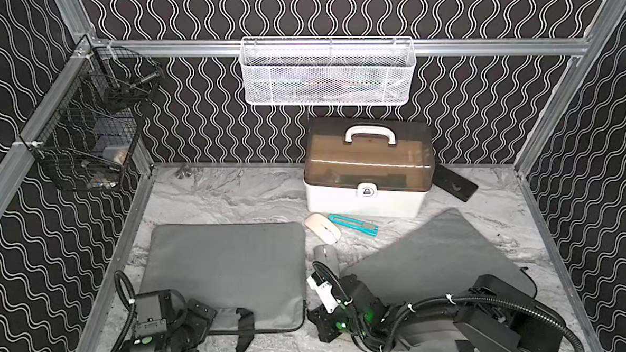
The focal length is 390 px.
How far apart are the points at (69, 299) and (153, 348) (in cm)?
41.6
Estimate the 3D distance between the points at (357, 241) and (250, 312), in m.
0.345
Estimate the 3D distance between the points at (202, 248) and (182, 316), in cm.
25.8
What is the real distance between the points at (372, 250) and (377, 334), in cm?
34.1
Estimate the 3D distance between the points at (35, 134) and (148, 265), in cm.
38.7
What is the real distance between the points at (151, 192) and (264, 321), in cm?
55.2
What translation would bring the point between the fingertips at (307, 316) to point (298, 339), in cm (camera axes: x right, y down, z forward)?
-2.1, 4.4, -2.6
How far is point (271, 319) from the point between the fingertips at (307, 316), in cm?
8.7
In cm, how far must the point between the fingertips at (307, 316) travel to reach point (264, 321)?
10.0
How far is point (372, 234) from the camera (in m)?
1.066
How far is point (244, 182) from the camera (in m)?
1.194
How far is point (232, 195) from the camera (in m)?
1.154
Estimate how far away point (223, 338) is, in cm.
89.4
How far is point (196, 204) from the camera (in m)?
1.137
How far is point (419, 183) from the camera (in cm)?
105.1
